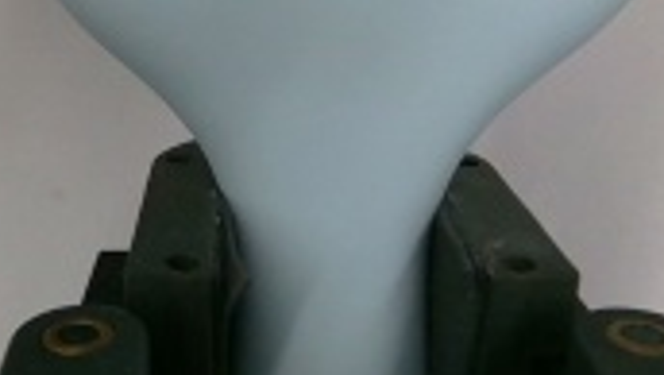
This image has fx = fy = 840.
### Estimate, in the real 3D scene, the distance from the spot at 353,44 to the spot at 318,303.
~2.9 cm

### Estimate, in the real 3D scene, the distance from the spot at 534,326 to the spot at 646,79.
~12.6 cm

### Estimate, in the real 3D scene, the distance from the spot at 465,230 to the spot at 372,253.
~1.0 cm

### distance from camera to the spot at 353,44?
~8.3 cm

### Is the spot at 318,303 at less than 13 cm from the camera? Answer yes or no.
yes

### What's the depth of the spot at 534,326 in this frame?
~8.1 cm

